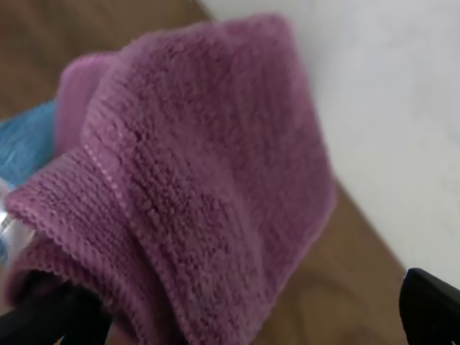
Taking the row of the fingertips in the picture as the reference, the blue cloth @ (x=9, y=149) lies above it.
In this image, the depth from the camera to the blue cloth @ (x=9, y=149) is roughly 134 mm.
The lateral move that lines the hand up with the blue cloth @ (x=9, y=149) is 107 mm left.
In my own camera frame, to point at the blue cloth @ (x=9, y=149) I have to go up.
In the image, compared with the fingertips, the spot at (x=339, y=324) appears lower.
